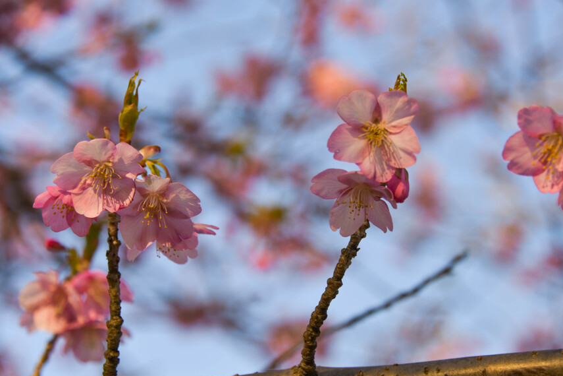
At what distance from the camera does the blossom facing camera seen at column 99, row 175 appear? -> 26.2 cm.
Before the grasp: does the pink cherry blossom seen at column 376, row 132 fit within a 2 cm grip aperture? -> No.
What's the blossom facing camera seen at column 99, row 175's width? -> 3.1 cm.
